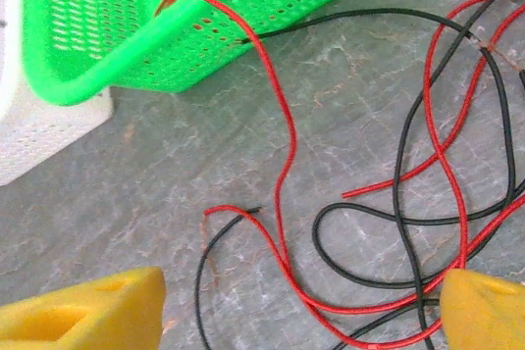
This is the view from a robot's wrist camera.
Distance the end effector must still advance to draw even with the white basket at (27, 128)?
20.5 centimetres
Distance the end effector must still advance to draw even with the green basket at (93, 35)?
24.0 centimetres
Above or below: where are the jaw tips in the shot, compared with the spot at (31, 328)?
Above
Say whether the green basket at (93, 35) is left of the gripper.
Yes
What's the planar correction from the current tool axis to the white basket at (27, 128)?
21.7 centimetres left, 4.8 centimetres down
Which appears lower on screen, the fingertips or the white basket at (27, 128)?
The fingertips
